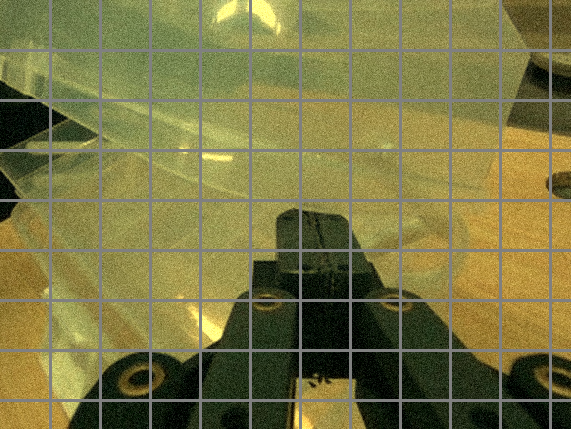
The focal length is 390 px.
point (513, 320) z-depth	11 inches
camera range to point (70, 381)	9 inches
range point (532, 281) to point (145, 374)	13 inches
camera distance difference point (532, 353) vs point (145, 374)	8 inches
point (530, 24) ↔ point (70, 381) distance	57 inches
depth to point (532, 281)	12 inches
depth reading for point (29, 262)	17 inches
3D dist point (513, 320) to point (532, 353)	1 inch
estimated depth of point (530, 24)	46 inches
